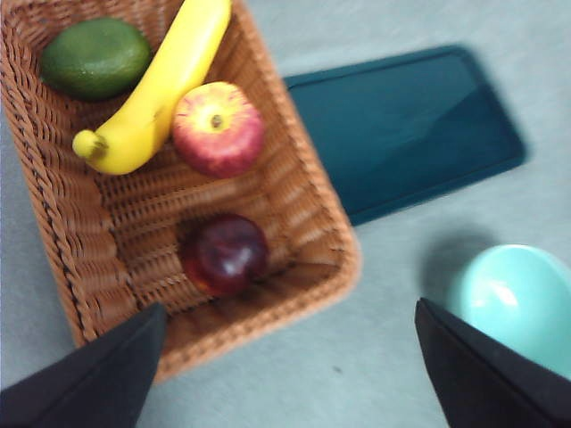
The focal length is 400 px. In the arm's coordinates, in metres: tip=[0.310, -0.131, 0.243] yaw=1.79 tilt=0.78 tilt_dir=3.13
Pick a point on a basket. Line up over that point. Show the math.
Basket: at (307, 209)
Spot straight below the gripper: (234, 356)
Error right in the picture ≈ 0.048 m
Error up in the picture ≈ 0.108 m
Picture right, in the arm's axes = (cos(yaw), sin(yaw)) = (cos(1.79), sin(1.79)) = (-0.217, 0.976)
Picture up, in the arm's axes = (-sin(yaw), cos(yaw)) = (-0.976, -0.217)
Move = error right × picture right + error up × picture up = 0.048 × (-0.217, 0.976) + 0.108 × (-0.976, -0.217) = (-0.116, 0.023) m
New position = tip + move = (0.310, -0.131) + (-0.116, 0.023) = (0.194, -0.108) m
Distance to move = √((-0.116)² + 0.023²) = 0.118 m
Already lined up (within 0.02 m)? 0.118 ≥ 0.02, so no
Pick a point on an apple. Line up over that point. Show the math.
Apple: at (218, 130)
Spot straight below the gripper: (234, 356)
Error right in the picture ≈ -0.026 m
Error up in the picture ≈ 0.150 m
Picture right, in the arm's axes = (cos(yaw), sin(yaw)) = (cos(1.79), sin(1.79)) = (-0.217, 0.976)
Picture up, in the arm's axes = (-sin(yaw), cos(yaw)) = (-0.976, -0.217)
Move = error right × picture right + error up × picture up = -0.026 × (-0.217, 0.976) + 0.150 × (-0.976, -0.217) = (-0.141, -0.058) m
New position = tip + move = (0.310, -0.131) + (-0.141, -0.058) = (0.169, -0.189) m
Distance to move = √((-0.141)² + (-0.058)²) = 0.152 m
Already lined up (within 0.02 m)? 0.152 ≥ 0.02, so no
